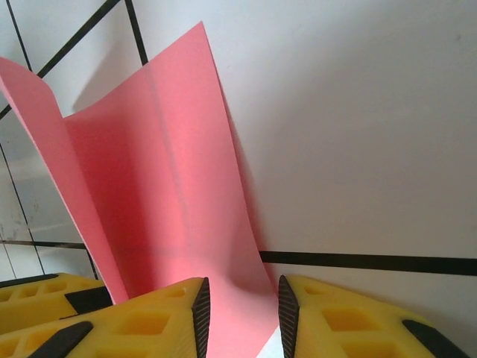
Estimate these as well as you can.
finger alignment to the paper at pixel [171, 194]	0.028 m to the left and 0.017 m up
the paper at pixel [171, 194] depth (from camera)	0.115 m
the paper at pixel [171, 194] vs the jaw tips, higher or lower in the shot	higher
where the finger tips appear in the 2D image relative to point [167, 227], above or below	below
